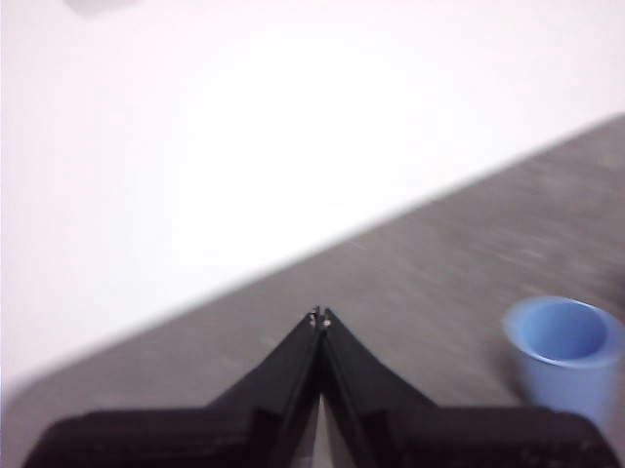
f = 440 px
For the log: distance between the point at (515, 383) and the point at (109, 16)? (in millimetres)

679 millimetres

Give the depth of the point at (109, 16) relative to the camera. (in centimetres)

59.7 centimetres

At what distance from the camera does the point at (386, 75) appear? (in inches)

30.6 inches

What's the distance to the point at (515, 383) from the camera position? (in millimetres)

479 millimetres

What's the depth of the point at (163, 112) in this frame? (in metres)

0.665 metres

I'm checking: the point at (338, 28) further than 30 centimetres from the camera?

yes

